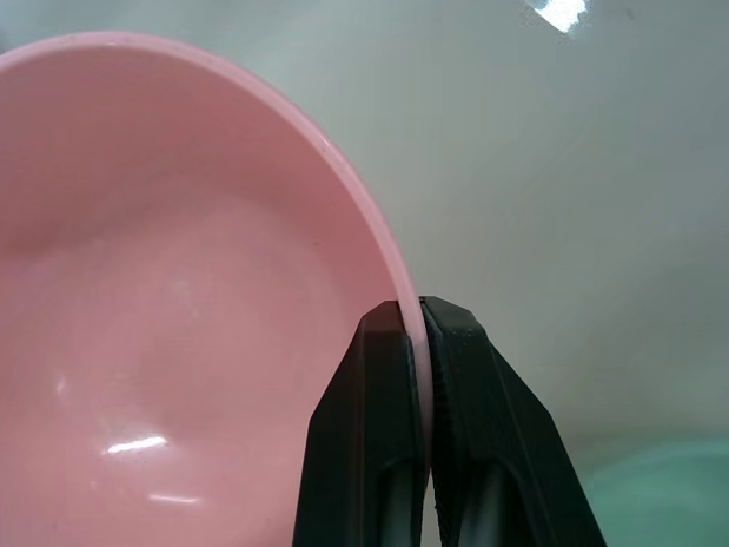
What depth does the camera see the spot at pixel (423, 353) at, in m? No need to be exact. 0.08
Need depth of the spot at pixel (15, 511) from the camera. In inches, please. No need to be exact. 5
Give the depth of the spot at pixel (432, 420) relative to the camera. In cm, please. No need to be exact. 7
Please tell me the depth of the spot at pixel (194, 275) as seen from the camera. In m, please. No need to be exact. 0.13
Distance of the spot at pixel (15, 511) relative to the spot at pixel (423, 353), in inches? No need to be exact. 5
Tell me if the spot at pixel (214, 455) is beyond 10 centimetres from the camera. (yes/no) Yes
